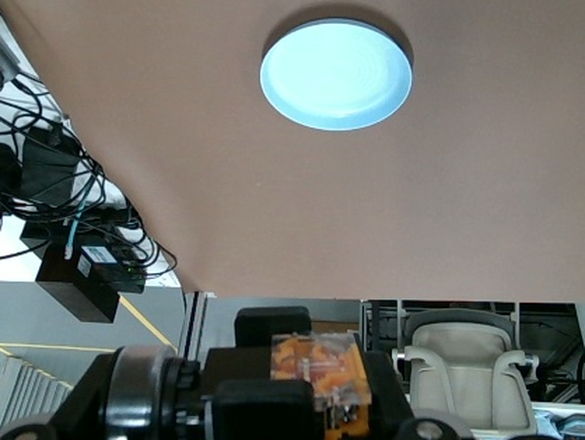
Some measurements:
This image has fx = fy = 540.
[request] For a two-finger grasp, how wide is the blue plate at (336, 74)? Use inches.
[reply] 7.5 in.
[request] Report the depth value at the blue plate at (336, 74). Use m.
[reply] 0.691 m.
